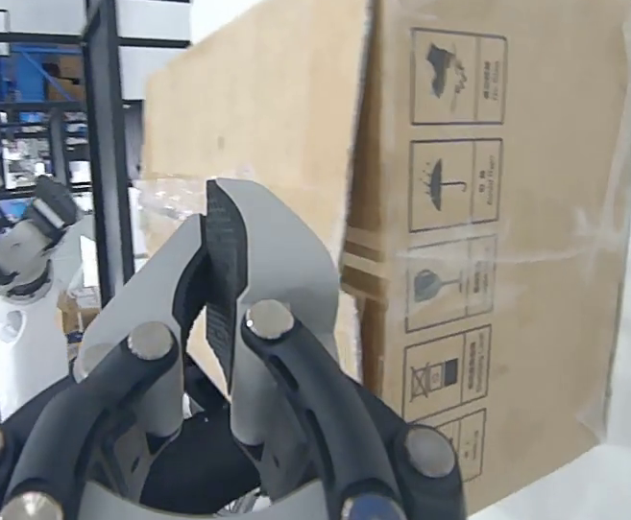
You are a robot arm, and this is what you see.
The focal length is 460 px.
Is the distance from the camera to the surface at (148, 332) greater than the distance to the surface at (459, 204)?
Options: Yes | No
No

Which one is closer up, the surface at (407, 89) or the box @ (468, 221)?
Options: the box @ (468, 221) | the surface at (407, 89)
the surface at (407, 89)

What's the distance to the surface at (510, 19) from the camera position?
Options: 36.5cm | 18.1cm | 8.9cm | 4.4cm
18.1cm

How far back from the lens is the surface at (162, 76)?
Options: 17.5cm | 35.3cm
35.3cm

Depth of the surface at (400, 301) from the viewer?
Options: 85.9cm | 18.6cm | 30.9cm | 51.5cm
18.6cm

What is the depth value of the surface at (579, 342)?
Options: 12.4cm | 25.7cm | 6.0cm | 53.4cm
25.7cm

